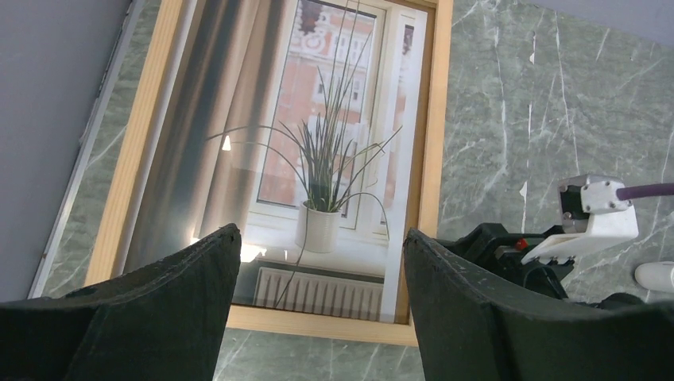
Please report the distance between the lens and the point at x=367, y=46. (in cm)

It's roughly 42.8 centimetres from the lens.

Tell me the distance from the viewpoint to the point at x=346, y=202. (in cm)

I'd say 38.7 centimetres.

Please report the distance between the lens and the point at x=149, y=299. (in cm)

About 7.6 centimetres from the camera.

